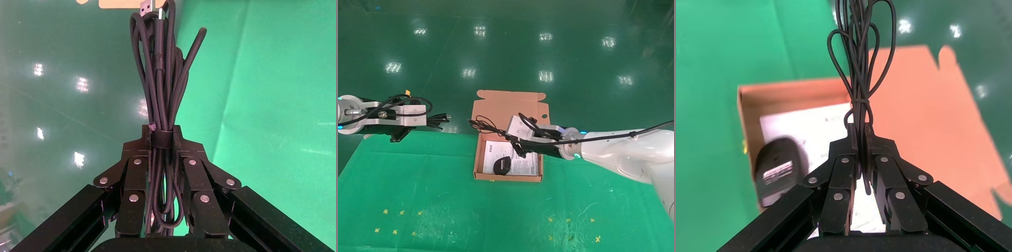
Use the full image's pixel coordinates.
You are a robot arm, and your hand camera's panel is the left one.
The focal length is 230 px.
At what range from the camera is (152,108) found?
0.154 meters

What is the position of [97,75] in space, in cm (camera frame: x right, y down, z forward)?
(-16.7, -11.9, 52.7)

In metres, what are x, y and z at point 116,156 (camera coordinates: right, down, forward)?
(-0.128, 0.076, 0.557)

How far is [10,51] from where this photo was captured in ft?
2.357

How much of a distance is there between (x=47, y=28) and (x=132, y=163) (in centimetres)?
62.7

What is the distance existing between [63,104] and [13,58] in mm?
288

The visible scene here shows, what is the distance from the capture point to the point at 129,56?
18.26 inches

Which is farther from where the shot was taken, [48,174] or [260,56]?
[48,174]

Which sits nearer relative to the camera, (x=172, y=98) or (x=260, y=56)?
(x=172, y=98)

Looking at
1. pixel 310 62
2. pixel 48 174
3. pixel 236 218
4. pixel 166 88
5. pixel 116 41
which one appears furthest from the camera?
pixel 48 174

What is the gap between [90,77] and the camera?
1.773 feet

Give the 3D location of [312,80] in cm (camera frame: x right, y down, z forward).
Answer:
(19.2, -6.0, 31.9)

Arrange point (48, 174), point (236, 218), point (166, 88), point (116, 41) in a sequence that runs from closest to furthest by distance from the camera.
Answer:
point (236, 218) < point (166, 88) < point (116, 41) < point (48, 174)

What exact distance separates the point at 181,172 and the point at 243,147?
0.288 metres

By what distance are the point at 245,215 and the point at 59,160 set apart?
2.386 ft

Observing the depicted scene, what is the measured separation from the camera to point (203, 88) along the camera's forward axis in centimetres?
40.0

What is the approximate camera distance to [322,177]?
33.9 centimetres

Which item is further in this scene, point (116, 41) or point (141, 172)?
point (116, 41)

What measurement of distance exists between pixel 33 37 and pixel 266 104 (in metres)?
0.641

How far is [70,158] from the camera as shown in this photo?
669 millimetres

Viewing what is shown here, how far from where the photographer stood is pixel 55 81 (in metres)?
0.620

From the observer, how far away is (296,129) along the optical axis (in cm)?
34.2

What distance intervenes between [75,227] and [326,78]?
34.5 cm
